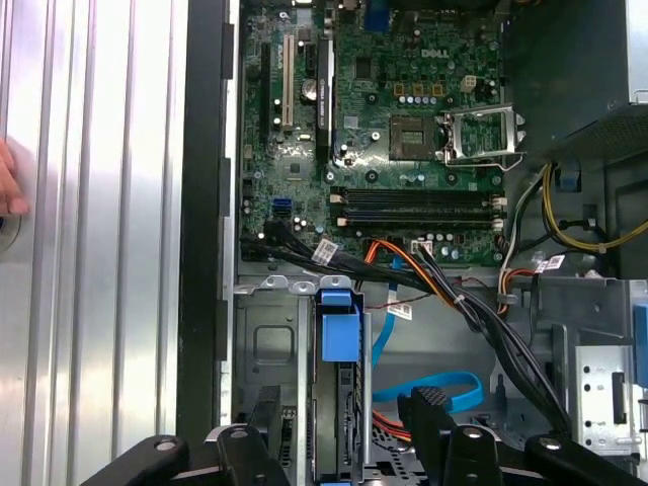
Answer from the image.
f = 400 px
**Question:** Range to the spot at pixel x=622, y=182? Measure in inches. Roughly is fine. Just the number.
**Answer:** 15

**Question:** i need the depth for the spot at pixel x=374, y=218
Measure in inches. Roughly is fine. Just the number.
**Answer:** 14

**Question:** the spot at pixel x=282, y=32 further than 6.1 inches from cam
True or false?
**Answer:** true

